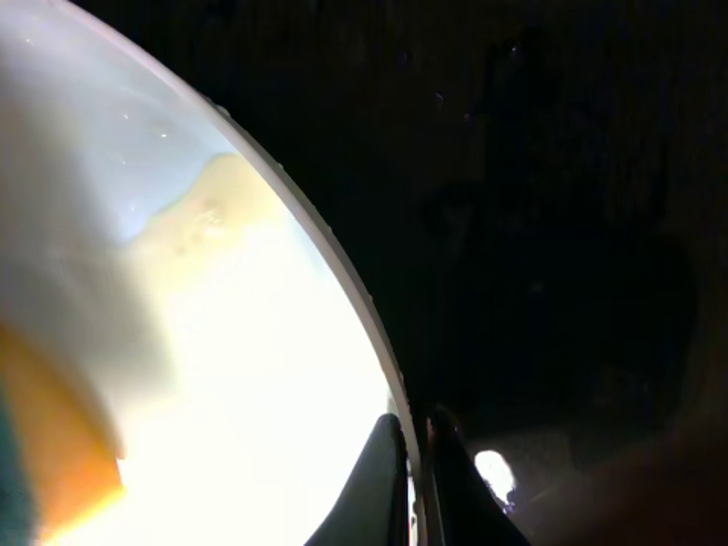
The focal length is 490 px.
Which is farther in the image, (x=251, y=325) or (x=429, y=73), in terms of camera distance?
(x=251, y=325)

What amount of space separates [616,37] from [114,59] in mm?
83

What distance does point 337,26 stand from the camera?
81 millimetres

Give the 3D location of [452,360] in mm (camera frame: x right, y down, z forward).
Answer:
(17, 16, 91)

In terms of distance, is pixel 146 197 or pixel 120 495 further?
pixel 120 495

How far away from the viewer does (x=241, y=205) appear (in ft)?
0.301

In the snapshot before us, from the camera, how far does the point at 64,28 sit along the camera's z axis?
0.298 ft

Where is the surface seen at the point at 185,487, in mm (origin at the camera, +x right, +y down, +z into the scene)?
(-41, 49, 116)

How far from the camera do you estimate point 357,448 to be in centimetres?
10.2

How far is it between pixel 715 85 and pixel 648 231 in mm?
23

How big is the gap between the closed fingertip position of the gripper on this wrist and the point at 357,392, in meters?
0.014

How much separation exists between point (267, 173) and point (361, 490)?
0.178ft

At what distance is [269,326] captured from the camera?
0.324ft

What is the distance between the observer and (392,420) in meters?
0.087

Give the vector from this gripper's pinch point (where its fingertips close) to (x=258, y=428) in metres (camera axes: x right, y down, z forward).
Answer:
(-0.029, -0.002, 0.011)

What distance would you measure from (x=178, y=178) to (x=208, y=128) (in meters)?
0.012

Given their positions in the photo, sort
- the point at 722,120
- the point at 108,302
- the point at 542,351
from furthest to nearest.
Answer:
1. the point at 108,302
2. the point at 542,351
3. the point at 722,120

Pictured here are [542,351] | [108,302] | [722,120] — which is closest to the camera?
[722,120]

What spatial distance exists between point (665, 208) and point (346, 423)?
0.230ft

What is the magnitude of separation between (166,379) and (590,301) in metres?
0.089

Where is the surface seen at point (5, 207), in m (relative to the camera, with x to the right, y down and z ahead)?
(-0.076, -0.014, 0.110)

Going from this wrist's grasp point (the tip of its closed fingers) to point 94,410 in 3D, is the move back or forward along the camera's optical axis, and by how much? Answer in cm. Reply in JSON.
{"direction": "forward", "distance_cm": 2.5}

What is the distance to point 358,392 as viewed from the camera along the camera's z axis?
97mm

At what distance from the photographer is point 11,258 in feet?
0.378

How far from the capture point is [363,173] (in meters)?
0.088

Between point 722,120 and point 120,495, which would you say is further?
point 120,495

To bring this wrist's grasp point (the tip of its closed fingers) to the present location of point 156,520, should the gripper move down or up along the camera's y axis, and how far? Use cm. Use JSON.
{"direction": "down", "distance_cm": 2.6}
